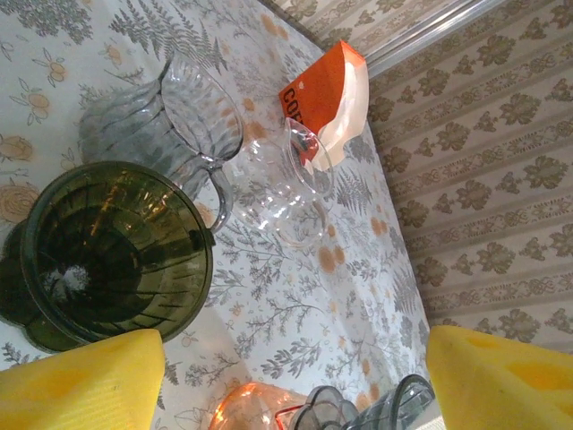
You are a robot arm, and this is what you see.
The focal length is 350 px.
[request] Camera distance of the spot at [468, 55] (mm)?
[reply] Roughly 767 mm
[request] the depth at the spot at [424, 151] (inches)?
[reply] Roughly 32.4 in
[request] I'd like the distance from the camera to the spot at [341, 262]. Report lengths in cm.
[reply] Roughly 53.4 cm
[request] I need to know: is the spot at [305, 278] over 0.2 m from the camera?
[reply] Yes
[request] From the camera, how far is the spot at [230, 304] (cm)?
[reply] Roughly 34.0 cm
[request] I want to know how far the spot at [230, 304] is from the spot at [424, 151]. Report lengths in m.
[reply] Roughly 0.658 m
